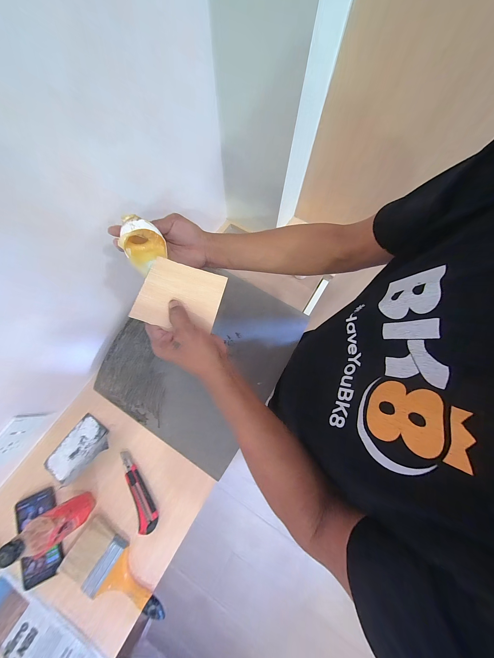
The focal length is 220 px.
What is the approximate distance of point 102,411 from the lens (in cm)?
55.2

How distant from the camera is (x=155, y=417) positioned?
20.81 inches

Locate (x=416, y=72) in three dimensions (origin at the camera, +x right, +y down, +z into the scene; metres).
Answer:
(0.292, -0.443, 0.373)

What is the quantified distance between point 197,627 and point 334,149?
1.948 m

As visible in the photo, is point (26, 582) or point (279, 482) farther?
point (26, 582)

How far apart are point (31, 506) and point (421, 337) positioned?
2.565 feet

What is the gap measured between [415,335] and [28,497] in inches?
31.01

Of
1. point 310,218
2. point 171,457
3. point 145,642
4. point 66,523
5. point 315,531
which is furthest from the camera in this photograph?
point 145,642

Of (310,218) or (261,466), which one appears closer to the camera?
(261,466)

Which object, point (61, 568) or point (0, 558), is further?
point (61, 568)

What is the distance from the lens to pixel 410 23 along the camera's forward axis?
31.1 cm

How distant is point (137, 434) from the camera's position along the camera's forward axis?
543mm

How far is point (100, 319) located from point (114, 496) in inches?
16.01

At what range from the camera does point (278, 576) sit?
1202 mm

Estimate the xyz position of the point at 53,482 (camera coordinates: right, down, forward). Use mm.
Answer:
(-442, 349, 492)

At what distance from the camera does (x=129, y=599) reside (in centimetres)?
43.2

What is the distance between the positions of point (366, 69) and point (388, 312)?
0.468 m

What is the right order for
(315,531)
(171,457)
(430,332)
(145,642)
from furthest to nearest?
1. (145,642)
2. (171,457)
3. (315,531)
4. (430,332)

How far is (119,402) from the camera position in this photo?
553mm

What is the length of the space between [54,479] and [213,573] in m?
1.130

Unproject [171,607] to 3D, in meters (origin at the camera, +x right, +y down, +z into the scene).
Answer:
(-0.351, 1.288, 1.001)

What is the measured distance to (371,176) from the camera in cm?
59.1

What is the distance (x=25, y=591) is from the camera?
1.403 feet
